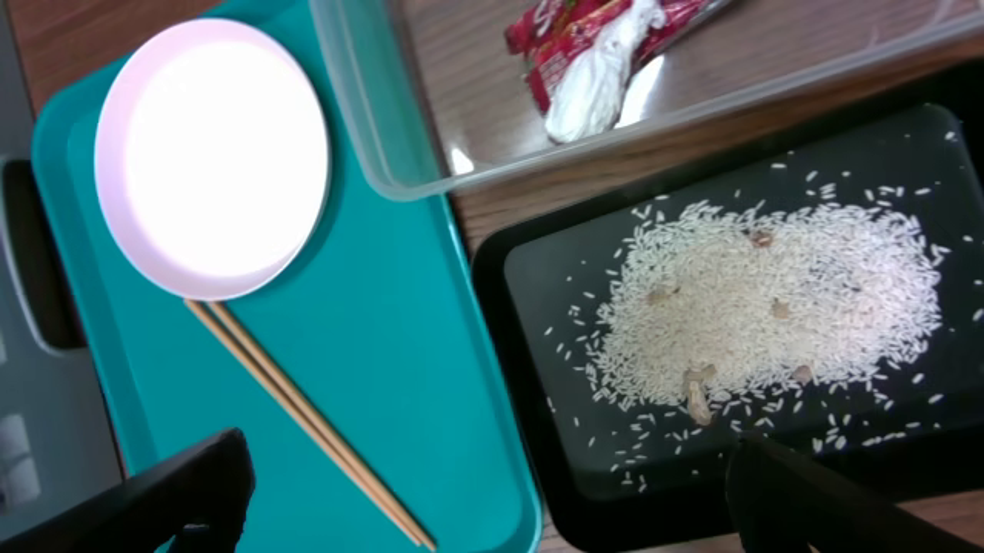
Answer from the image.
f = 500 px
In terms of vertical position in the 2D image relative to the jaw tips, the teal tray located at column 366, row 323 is further up.
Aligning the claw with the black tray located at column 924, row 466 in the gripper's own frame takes 9 inches right and 5 inches down.
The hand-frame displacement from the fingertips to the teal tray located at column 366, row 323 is 3 inches left, 4 inches down and 9 inches forward.
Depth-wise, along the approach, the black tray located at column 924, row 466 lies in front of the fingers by 5 inches.
